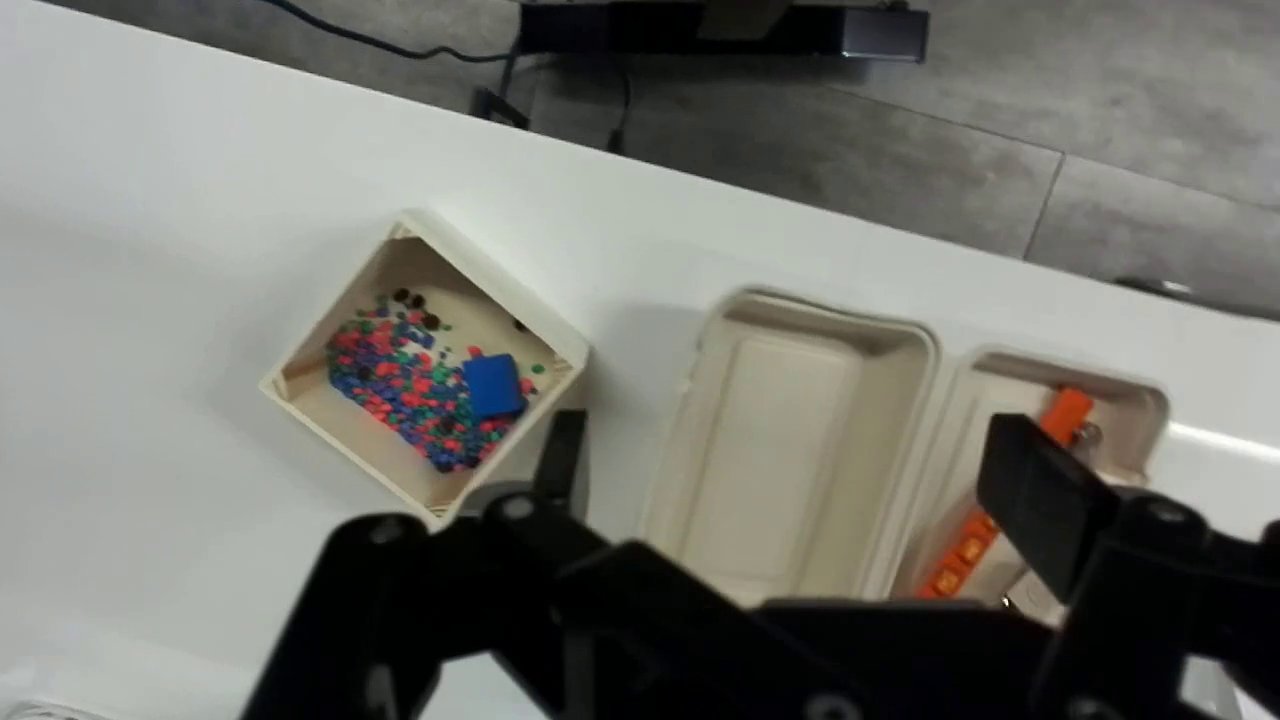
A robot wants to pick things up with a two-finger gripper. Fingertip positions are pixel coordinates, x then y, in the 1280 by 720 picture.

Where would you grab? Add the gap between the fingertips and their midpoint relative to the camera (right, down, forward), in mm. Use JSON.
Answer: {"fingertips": [[917, 537], [993, 576]], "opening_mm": 61, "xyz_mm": [208, 130, 491]}

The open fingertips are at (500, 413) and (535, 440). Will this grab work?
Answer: Yes

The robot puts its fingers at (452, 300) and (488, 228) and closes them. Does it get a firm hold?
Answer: Yes

